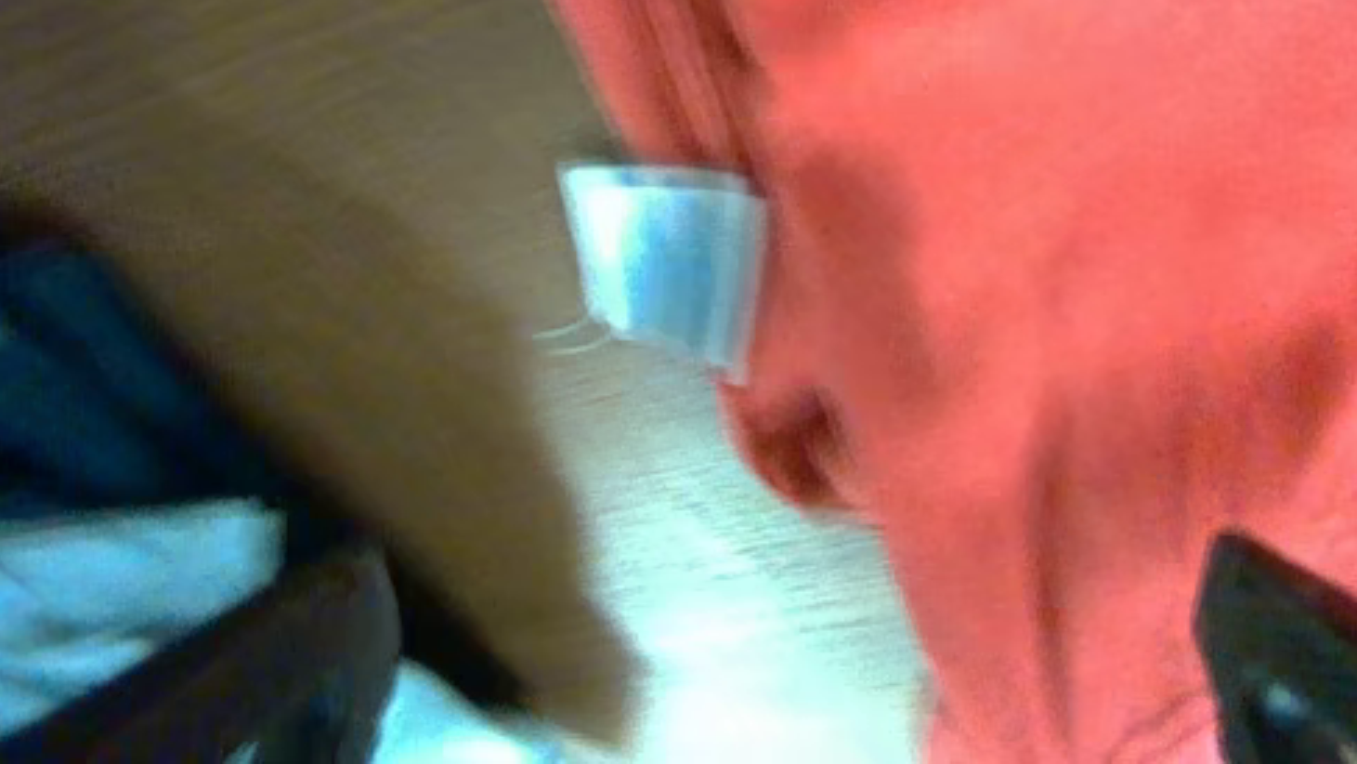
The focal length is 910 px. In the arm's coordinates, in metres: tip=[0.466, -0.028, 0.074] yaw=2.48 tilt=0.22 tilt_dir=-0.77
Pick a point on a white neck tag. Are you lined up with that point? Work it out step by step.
White neck tag: at (661, 263)
Going straight down, the gripper lands at: (890, 274)
Gap right in the picture ≈ -0.044 m
Gap up in the picture ≈ -0.002 m
Picture right, in the arm's axes = (cos(yaw), sin(yaw)) = (cos(2.48), sin(2.48)) = (-0.789, 0.614)
Picture up, in the arm's axes = (-sin(yaw), cos(yaw)) = (-0.614, -0.789)
Move = gap right × picture right + gap up × picture up = -0.044 × (-0.789, 0.614) + (-0.002) × (-0.614, -0.789) = (0.036, -0.025) m
New position = tip + move = (0.466, -0.028) + (0.036, -0.025) = (0.502, -0.053) m
Length of the move = √(0.036² + (-0.025)²) = 0.044 m
Lined up (within 0.02 m)? 0.044 ≥ 0.02, so no
